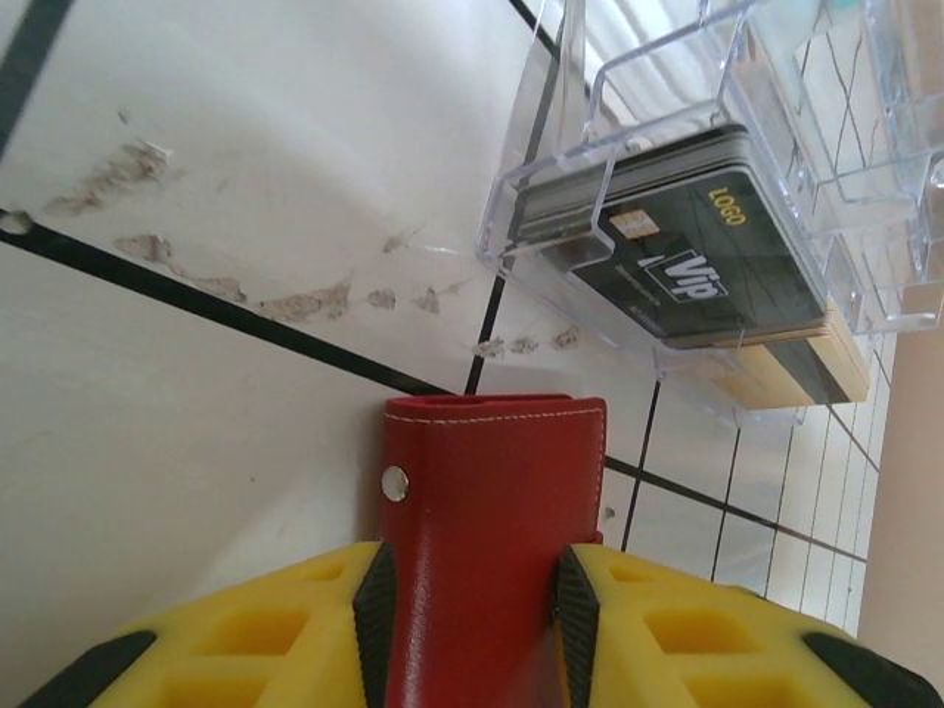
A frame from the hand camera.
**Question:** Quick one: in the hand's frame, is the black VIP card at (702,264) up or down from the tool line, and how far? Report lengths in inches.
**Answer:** Up: 1.0 inches

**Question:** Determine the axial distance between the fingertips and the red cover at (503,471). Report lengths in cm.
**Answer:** 3.8 centimeters

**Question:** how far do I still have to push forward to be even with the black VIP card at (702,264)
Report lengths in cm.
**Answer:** 7.8 centimeters

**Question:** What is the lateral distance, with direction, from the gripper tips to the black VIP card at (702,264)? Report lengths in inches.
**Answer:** Right: 2.3 inches

